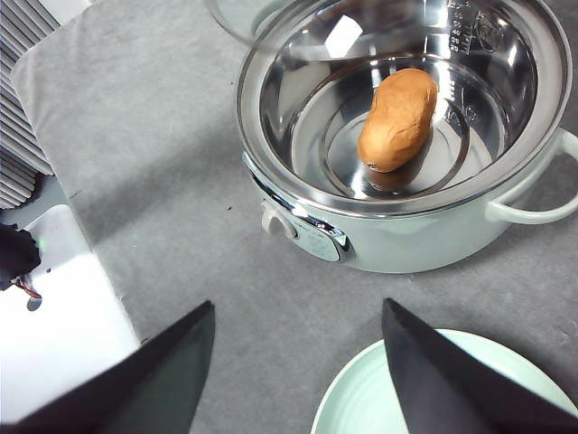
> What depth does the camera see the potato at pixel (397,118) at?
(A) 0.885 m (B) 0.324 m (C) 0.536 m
(B) 0.324 m
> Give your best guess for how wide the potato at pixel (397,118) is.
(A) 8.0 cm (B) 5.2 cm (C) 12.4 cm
(B) 5.2 cm
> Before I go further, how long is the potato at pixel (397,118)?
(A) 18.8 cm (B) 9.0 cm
(B) 9.0 cm
